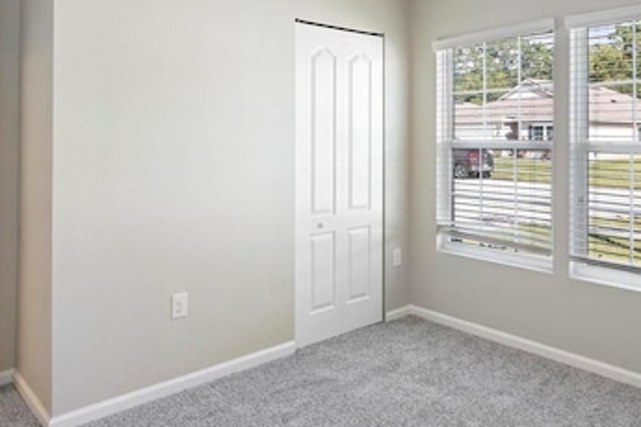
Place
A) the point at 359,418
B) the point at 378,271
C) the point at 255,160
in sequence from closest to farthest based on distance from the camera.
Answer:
the point at 359,418, the point at 255,160, the point at 378,271

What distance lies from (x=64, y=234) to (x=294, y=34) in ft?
5.62

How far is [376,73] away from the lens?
4043 mm

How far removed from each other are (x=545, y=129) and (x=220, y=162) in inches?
76.8

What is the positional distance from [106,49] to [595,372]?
310 centimetres

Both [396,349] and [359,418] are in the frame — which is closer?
[359,418]

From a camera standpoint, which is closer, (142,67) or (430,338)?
(142,67)

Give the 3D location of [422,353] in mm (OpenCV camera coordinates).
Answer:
(639, 845, 3654)

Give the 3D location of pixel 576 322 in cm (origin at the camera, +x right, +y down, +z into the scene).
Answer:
(149, 62, 335)

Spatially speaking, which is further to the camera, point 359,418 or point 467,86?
point 467,86

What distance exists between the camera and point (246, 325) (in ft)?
11.6

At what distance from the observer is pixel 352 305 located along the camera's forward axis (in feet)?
13.4

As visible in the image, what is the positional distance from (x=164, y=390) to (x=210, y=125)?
140 cm

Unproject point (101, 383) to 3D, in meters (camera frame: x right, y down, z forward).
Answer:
(-1.03, 0.79, 3.04)

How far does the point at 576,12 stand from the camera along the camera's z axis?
3131 millimetres

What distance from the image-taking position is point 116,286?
9.97ft

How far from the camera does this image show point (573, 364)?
3366 mm

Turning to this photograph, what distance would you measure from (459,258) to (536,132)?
1.04 meters

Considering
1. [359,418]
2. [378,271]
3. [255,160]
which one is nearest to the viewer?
[359,418]

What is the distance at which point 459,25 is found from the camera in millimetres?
3813

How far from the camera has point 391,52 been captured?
4.10 meters

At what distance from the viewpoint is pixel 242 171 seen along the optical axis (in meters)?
3.42

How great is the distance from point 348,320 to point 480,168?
1.37 metres
